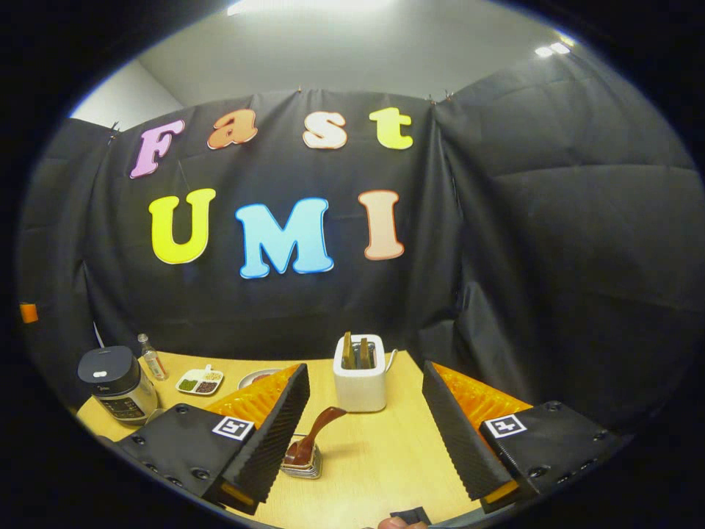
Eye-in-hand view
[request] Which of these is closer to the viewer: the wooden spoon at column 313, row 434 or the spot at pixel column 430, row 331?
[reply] the wooden spoon at column 313, row 434
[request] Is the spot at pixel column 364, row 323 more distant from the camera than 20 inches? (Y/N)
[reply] Y
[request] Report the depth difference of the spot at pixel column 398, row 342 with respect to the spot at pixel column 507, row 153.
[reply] 13.4 inches
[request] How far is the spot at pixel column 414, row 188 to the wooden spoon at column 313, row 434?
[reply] 40.8 inches
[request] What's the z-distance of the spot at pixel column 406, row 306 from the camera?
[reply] 38.5 inches
